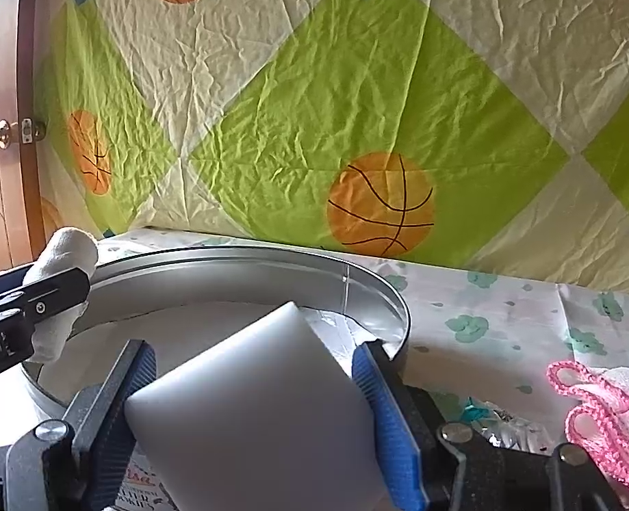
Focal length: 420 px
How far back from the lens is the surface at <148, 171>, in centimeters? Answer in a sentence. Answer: Relative to the camera, the surface at <148, 171> sits at a depth of 67.0 cm.
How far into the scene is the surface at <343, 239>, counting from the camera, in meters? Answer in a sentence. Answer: Measured from the camera, the surface at <343, 239> is 0.583 m away.
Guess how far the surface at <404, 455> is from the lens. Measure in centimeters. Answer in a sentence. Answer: In this image, the depth of the surface at <404, 455> is roughly 7.6 cm.
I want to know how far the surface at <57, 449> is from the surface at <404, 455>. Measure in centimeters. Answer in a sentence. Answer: In the real scene, the surface at <57, 449> and the surface at <404, 455> are separated by 6.7 cm, point to point.
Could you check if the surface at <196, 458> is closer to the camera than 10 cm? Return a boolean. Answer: True
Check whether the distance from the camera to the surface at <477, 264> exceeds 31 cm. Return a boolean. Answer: True
